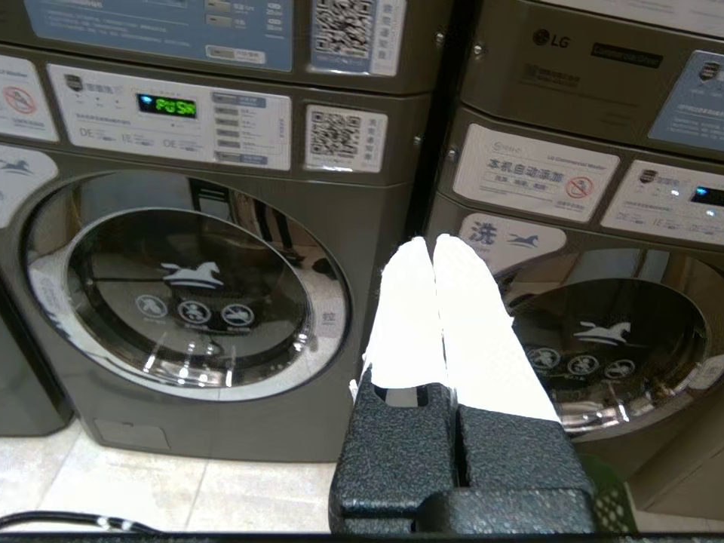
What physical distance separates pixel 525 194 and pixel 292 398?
0.652 meters

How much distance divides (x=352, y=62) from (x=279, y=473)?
1008 mm

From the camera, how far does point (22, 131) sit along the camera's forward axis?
0.645 meters

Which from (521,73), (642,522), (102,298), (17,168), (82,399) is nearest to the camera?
(521,73)

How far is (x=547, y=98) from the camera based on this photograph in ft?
1.812

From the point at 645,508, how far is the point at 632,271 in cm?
87.8

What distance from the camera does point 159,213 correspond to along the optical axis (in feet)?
2.417

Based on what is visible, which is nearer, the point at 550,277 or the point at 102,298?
the point at 550,277

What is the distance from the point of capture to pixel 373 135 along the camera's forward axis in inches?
24.84

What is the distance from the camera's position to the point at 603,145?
0.580 meters

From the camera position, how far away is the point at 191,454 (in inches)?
47.68

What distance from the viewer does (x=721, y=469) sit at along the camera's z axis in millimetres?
1080

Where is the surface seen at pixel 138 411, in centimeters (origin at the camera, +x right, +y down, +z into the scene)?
(-48.6, 30.4, 109.3)

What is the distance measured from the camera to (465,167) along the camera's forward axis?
2.088ft

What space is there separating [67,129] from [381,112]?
39.4 cm

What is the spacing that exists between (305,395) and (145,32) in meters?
0.722

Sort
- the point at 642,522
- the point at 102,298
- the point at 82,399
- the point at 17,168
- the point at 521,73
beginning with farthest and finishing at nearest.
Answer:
the point at 642,522
the point at 82,399
the point at 102,298
the point at 17,168
the point at 521,73

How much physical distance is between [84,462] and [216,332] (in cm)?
59.6

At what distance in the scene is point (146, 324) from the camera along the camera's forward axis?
35.63 inches

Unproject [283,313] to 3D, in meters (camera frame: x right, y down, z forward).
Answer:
(-0.139, 0.074, 0.884)

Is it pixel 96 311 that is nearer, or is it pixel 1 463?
pixel 96 311

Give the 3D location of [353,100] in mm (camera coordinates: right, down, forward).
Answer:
(-10, -208, 599)

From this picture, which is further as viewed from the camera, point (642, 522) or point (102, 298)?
point (642, 522)
